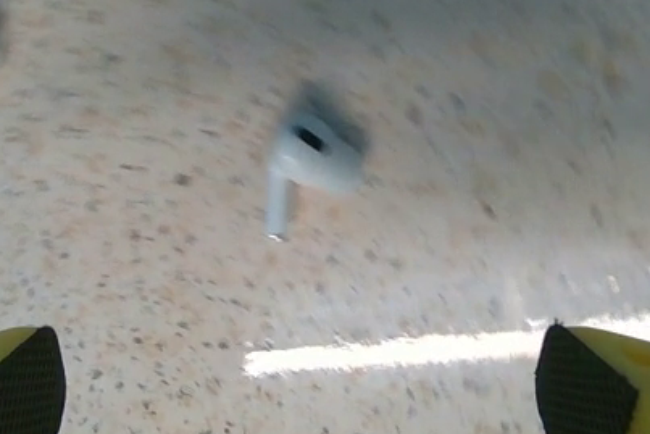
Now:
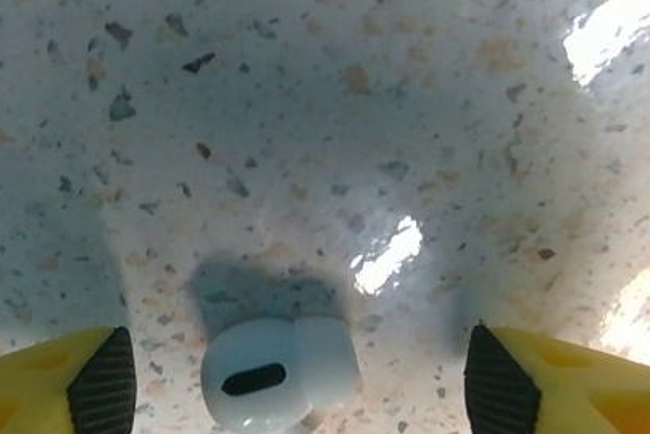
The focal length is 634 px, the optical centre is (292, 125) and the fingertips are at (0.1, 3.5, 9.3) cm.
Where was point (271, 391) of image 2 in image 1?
[308, 150]
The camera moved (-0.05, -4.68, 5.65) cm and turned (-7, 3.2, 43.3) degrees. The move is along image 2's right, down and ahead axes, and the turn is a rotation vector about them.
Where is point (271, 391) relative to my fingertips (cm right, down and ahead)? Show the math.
Same point in image 1: (308, 150)
Lens distortion: small
With the camera's turn undone = (308, 150) rotated by (7, -3.2, -43.3) degrees = (261, 75)
Disparity in y = 75 - 391 = -316 px
Pixels from centre = 75 - 125 = -50 px
Depth = (focal length * move down - pixels from centre * move ahead) / disparity = (634 * (-4.68) - (-50) * 5.65) / (-316) = (-2967.12 - (-282.5)) / (-316) = -2684.62 / (-316) = 8.5 cm
Right of the camera = (x - centre x) * depth / focal length = (271 - 292) * 8.5 / 634 = -0.3 cm
Down from the camera = (y - centre y) * depth / focal length = (391 - 125) * 8.5 / 634 = 3.6 cm
From the fingertips = (right, down, depth) - fingertips = (-0.3, 3.6, 8.5) - (0.1, 3.5, 9.3) = (-0.4, 0.1, -0.8) cm
Between the fingers? yes
